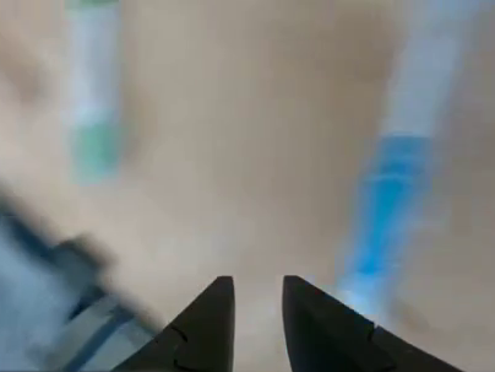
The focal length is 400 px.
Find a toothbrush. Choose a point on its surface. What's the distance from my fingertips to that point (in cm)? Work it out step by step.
Where the fingertips would meet: at (257, 292), depth: about 10.9 cm
Toothbrush: at (430, 57), depth: about 10.0 cm
Forward = object depth - fingertip depth = 10.0 - 10.9 = -0.9 cm
Right of the fingertips: about 4.3 cm
Down from the fingertips: about -6.1 cm
Total distance = sqrt(forward^2 + right^2 + down^2) = sqrt((-0.9)^2 + 4.3^2 + (-6.1)^2) = 7.5 cm
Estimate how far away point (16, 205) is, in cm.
23.0
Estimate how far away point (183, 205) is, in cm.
17.0
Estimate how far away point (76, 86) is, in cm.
15.9
